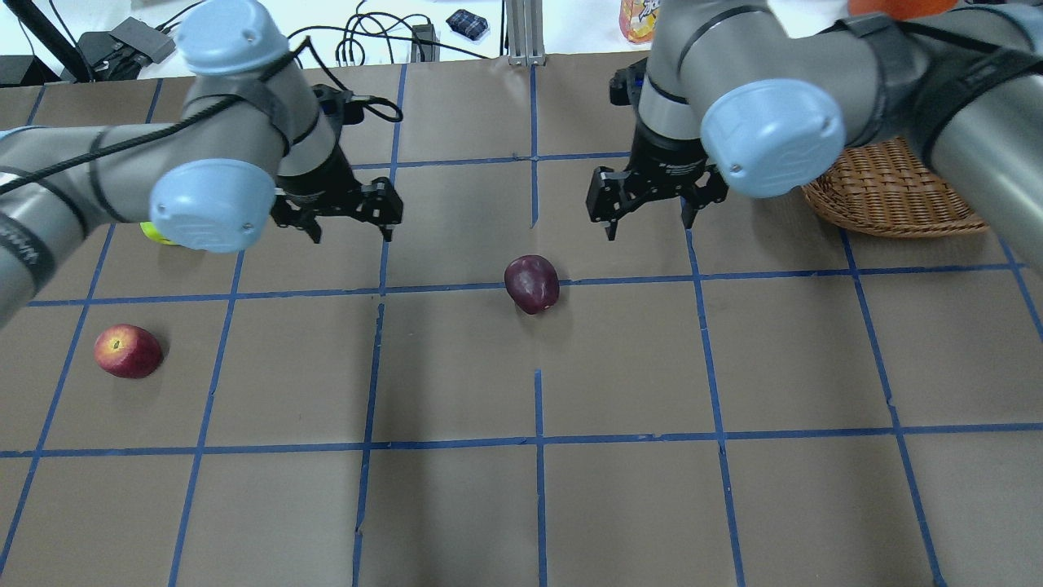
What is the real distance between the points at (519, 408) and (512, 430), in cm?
3.3
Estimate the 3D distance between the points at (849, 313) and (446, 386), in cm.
59.9
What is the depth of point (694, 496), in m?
0.746
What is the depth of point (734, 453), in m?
0.769
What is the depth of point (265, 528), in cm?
75.9
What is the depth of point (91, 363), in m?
0.869
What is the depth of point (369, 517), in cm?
75.4
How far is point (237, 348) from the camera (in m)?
0.869
